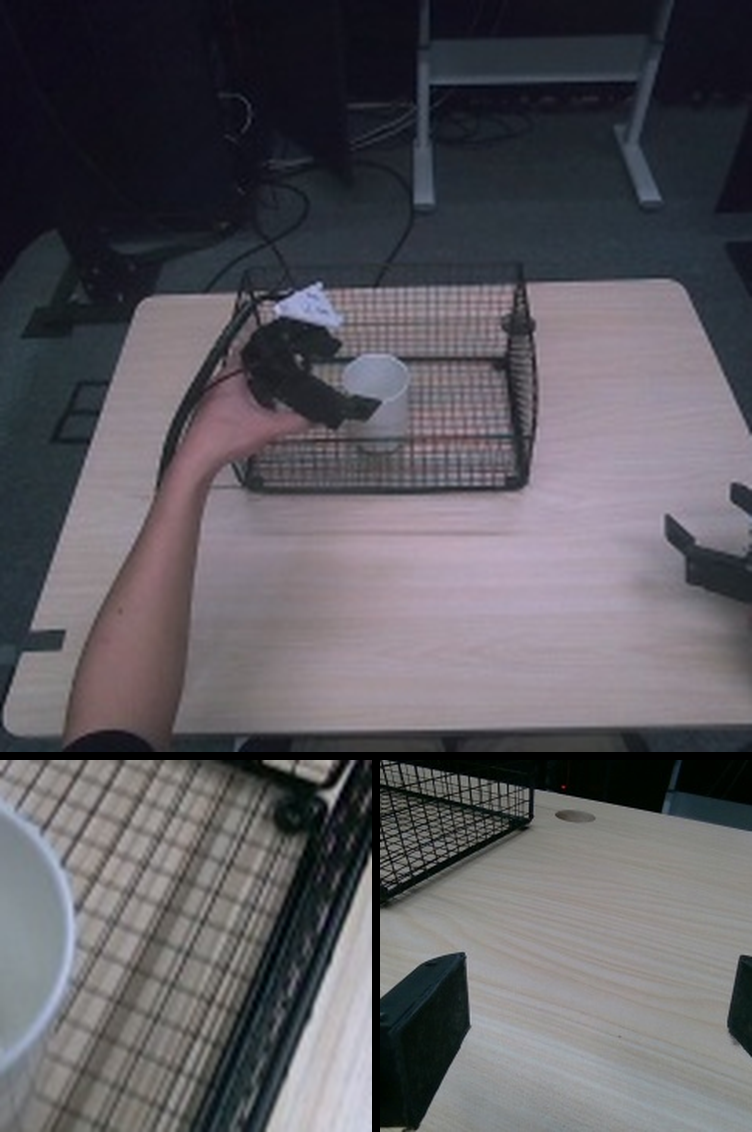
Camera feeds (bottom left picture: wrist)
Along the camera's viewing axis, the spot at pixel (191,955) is 27.8 cm out.
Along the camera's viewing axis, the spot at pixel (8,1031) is 24.8 cm out.
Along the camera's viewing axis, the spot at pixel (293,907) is 28.5 cm out.
